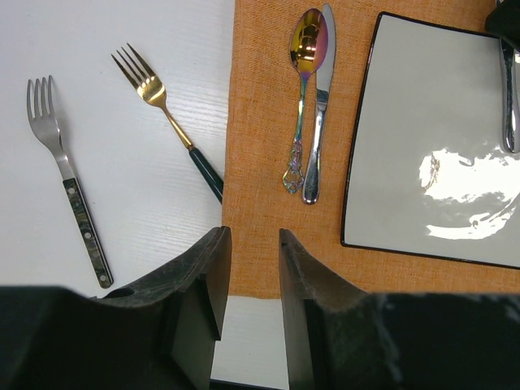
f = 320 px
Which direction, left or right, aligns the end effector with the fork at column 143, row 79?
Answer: Left
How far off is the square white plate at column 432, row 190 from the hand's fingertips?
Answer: Around 24.1 centimeters
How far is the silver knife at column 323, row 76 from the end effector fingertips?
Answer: Around 21.2 centimeters
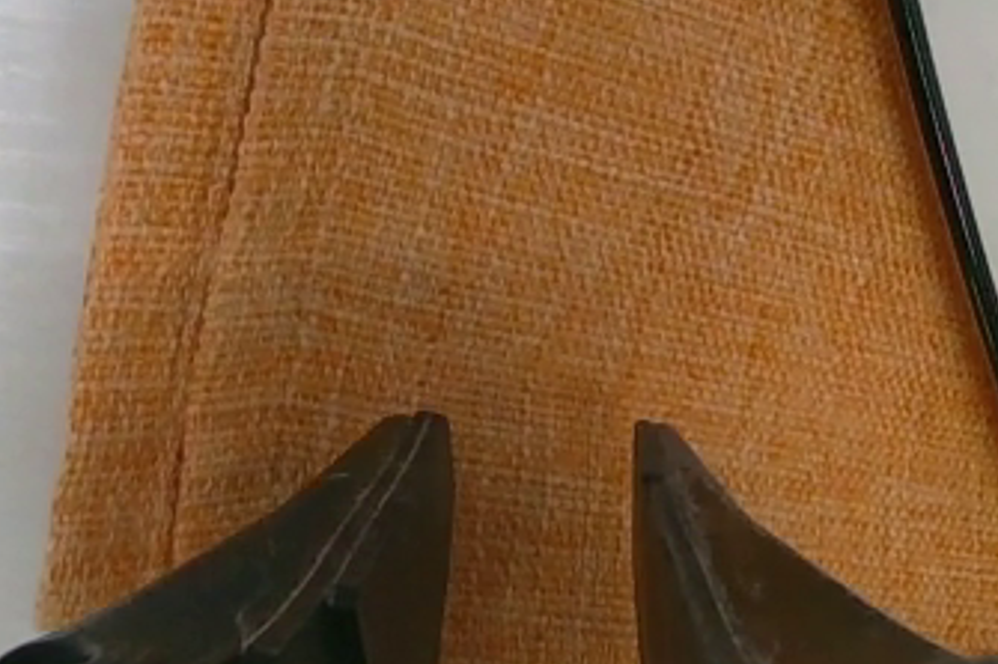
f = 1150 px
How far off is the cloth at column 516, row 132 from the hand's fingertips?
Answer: Around 4.1 centimeters
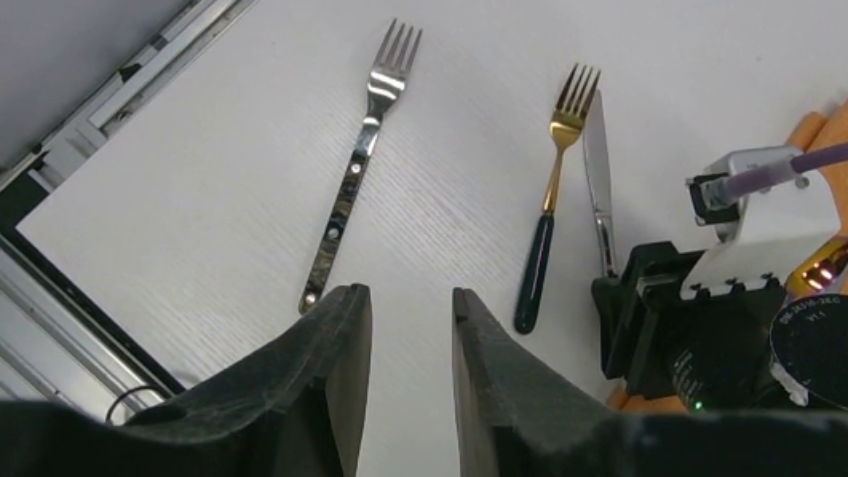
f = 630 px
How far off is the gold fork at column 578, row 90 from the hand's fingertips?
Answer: Around 34.0 centimeters
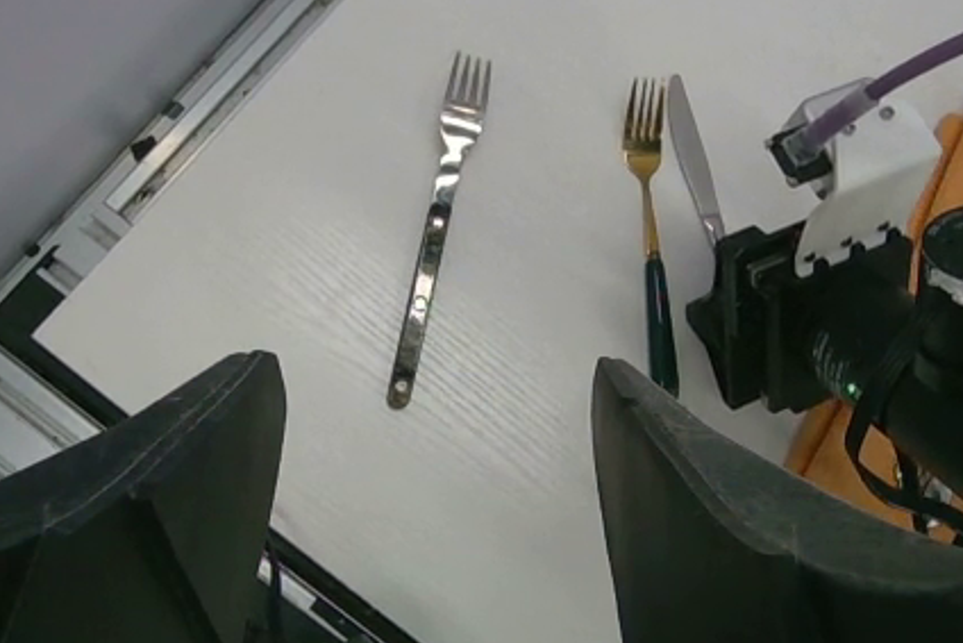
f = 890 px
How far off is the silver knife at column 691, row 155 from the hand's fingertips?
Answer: Around 42.6 centimeters
